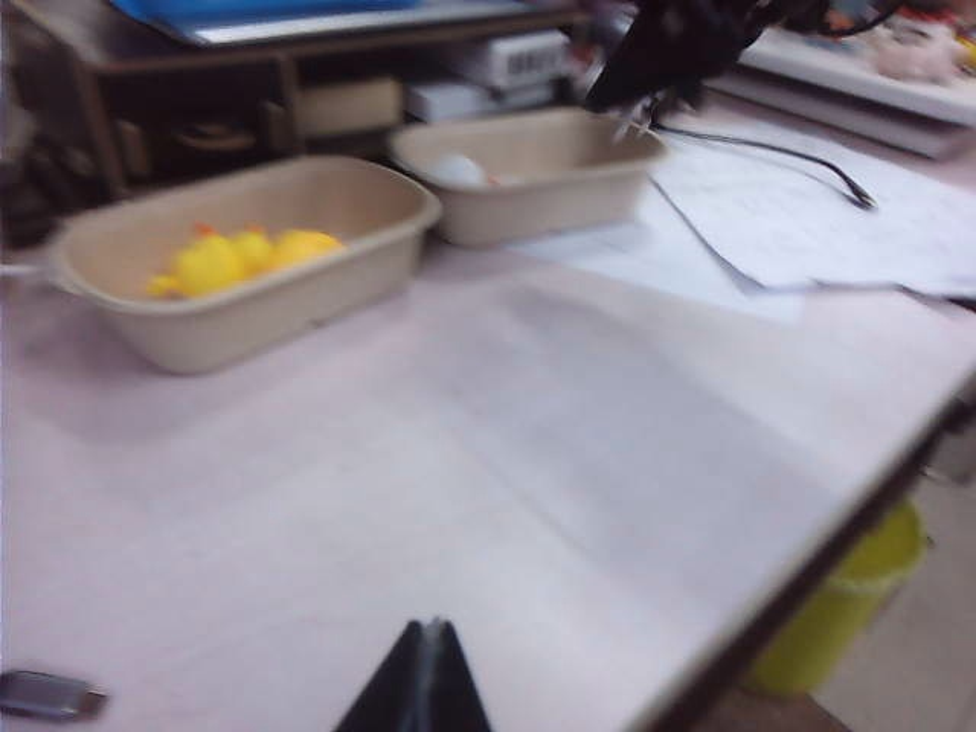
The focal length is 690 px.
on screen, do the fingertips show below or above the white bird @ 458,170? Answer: The fingertips appear below the white bird @ 458,170 in the picture.
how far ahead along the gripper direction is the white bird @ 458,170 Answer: I'd say 39.0 cm.
